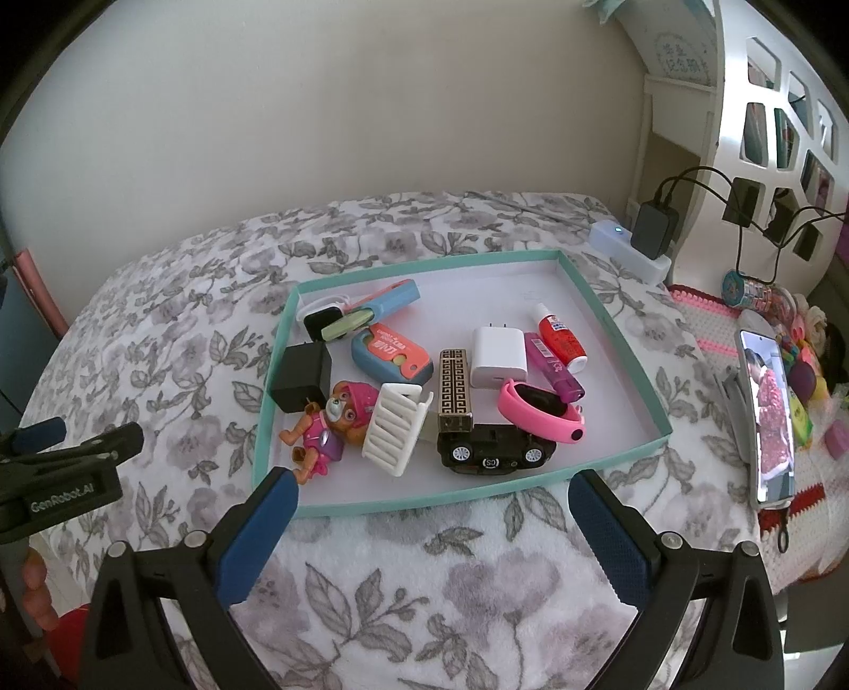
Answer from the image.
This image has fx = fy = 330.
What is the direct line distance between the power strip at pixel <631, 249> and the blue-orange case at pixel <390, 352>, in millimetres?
I'd say 323 mm.
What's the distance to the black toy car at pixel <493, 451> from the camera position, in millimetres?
Looks like 190 mm.
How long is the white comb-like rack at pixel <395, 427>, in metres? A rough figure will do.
It comes to about 0.06 m.
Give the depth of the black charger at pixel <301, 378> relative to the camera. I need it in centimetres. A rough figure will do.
The black charger at pixel <301, 378> sits about 24 cm away.
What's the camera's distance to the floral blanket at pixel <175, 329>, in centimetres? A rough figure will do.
I'd say 35 cm.
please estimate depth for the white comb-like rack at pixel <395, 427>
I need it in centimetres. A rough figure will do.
19 cm or so.
